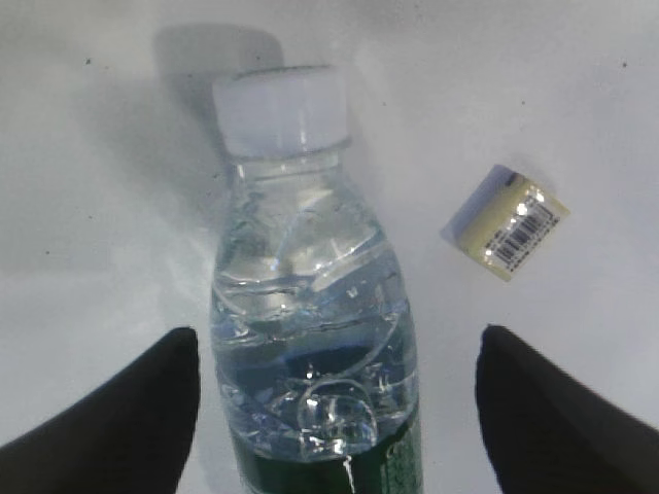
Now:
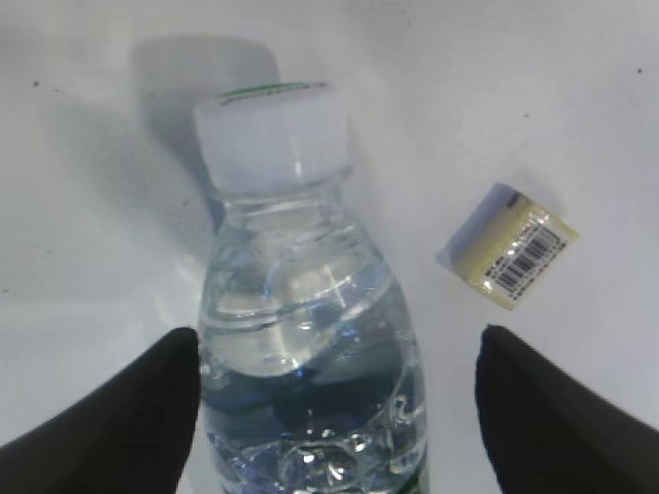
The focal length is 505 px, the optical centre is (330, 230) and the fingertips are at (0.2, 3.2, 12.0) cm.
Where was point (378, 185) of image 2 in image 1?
[382, 162]
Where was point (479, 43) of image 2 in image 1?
[479, 37]
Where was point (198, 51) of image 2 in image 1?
[214, 37]
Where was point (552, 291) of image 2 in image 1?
[545, 267]
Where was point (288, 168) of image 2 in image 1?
[294, 136]
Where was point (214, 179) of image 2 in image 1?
[228, 145]
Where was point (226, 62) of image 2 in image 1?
[236, 48]
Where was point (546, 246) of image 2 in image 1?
[540, 221]
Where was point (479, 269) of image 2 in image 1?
[479, 242]
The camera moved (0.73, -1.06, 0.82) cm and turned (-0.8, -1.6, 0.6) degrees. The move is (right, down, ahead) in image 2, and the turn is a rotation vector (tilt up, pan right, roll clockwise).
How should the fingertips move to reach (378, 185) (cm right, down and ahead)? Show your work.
Match in image 1: (382, 162)
Lens distortion: small
With the camera's turn undone = (382, 162) rotated by (0.8, 1.6, -0.6) degrees = (396, 154)
Shift in y = 154 − 185 = -31 px
Pixels from centre = 154 − 230 = -76 px
Depth = (focal length × move down − pixels from centre × move ahead) ÷ shift = (505 × (-1.06) − (-76) × 0.82) ÷ (-31) = (-535.3 − (-62.32)) ÷ (-31) = -472.98 ÷ (-31) = 15.3 cm
Right of the camera = (x − centre x) × depth ÷ focal length = (378 − 330) × 15.3 ÷ 505 = 1.5 cm
Down from the camera = (y − centre y) × depth ÷ focal length = (185 − 230) × 15.3 ÷ 505 = -1.4 cm
From the fingertips = (right, down, depth) − fingertips = (1.5, -1.4, 15.3) − (0.2, 3.2, 12.0) = (1.3, -4.6, 3.3) cm
Between the fingers? no
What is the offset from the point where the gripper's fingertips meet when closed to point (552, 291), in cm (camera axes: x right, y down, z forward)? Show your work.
Match in image 1: (545, 267)
Lens distortion: small
With the camera's turn undone = (545, 267) rotated by (0.8, 1.6, -0.6) degrees = (562, 258)
Shift in y = 258 − 291 = -33 px
Pixels from centre = 258 − 230 = 28 px
Depth = (focal length × move down − pixels from centre × move ahead) ÷ shift = (505 × (-1.06) − 28 × 0.82) ÷ (-33) = (-535.3 − 22.96) ÷ (-33) = -558.26 ÷ (-33) = 16.9 cm
Right of the camera = (x − centre x) × depth ÷ focal length = (552 − 330) × 16.9 ÷ 505 = 7.4 cm
Down from the camera = (y − centre y) × depth ÷ focal length = (291 − 230) × 16.9 ÷ 505 = 2.0 cm
From the fingertips = (right, down, depth) − fingertips = (7.4, 2.0, 16.9) − (0.2, 3.2, 12.0) = (7.2, -1.2, 4.9) cm
Between the fingers? no
